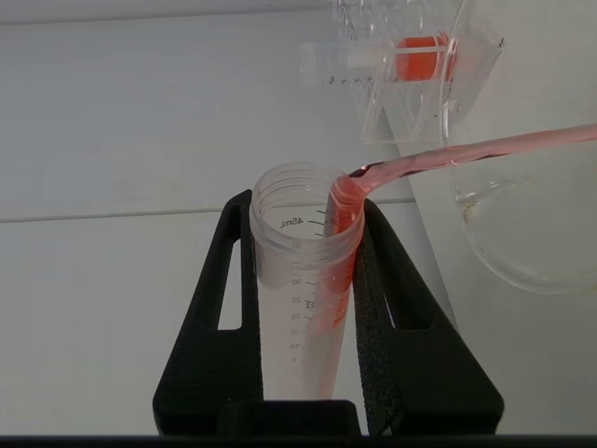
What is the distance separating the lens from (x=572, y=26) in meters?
0.22

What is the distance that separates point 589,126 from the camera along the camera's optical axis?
213 mm

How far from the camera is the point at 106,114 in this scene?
499mm

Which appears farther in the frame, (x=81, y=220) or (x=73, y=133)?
(x=73, y=133)

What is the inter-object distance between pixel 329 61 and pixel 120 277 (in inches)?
10.65

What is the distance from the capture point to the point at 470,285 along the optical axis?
36.2 centimetres

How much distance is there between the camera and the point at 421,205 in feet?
1.34

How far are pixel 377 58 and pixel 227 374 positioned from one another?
0.27m

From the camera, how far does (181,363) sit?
71 millimetres

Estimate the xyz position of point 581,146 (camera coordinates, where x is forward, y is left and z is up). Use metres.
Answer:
(0.219, -0.146, 0.040)

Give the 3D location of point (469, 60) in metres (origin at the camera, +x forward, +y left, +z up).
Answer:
(0.280, -0.116, 0.111)

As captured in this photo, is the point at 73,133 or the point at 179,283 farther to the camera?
the point at 73,133

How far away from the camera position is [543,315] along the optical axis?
0.902 ft

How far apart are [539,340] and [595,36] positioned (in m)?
0.19

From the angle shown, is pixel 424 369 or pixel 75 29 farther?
pixel 75 29

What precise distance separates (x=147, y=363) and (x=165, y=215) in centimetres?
15.4

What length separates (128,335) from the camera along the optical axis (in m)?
0.34
